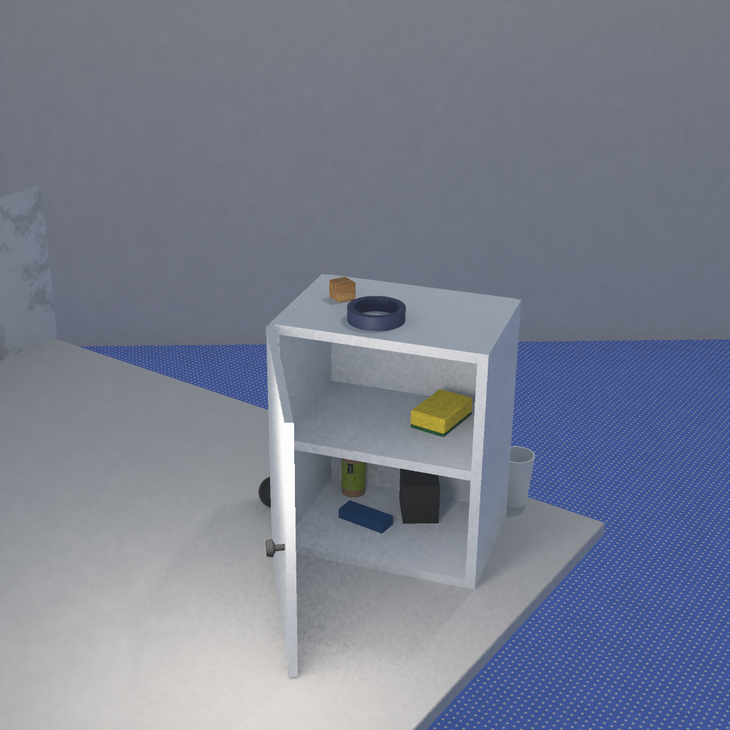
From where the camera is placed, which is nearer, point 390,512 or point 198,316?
point 390,512

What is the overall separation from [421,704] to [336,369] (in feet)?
2.335

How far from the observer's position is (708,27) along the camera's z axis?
4.276 meters

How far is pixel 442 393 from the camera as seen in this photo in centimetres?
217.3

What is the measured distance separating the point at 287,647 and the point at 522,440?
89.24 inches

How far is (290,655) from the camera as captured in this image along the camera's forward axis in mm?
1842

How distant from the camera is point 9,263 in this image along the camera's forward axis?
287.1 centimetres

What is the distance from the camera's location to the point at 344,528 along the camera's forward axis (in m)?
2.222

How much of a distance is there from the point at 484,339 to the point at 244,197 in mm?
2659

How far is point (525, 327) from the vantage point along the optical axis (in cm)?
473.8

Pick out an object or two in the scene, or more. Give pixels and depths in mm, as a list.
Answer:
- cup [520,475]: 2289 mm

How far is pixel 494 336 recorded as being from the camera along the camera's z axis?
6.422ft

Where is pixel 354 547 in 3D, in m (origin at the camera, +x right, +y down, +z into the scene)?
(-0.019, 0.333, 2.163)

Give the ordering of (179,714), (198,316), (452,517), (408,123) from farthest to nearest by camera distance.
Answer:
(198,316), (408,123), (452,517), (179,714)

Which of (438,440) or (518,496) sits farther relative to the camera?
(518,496)

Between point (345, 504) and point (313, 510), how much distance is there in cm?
6.5

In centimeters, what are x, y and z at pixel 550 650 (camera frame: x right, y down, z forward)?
(47.0, 72.2, 300.0)

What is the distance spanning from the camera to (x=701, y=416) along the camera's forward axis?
164.73 inches
